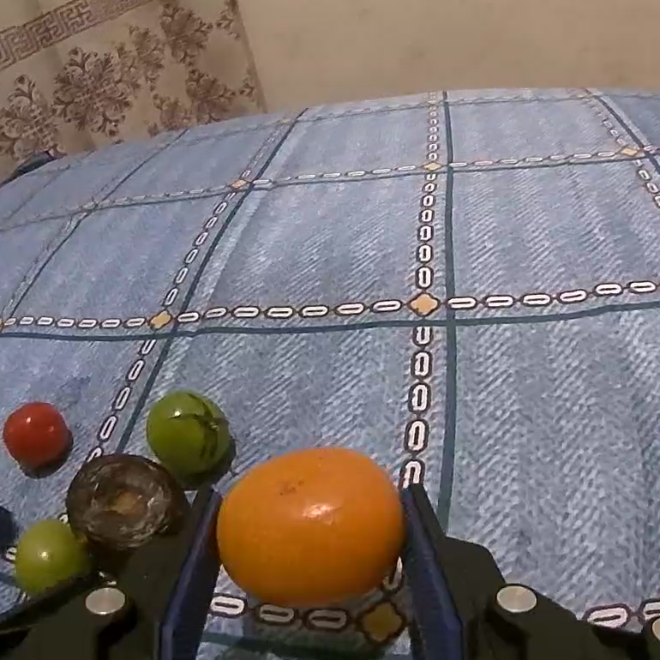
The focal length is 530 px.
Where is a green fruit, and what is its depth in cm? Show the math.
Pixel: (189, 432)
Edge pixels: (156, 402), (218, 463)
Apparent span = √((218 − 156)² + (463 − 402)²) = 87 px
True span ≈ 3.0 cm
Distance from the camera = focal length × true span / apparent span = 530 × 3.0 / 87 = 18.3 cm
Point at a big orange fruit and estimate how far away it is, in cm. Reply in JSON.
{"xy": [308, 528], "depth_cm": 10.0}
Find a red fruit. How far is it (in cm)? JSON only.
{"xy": [37, 435], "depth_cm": 19.4}
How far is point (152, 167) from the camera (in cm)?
40.2
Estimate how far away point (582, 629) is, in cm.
6.4
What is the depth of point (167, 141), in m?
0.459
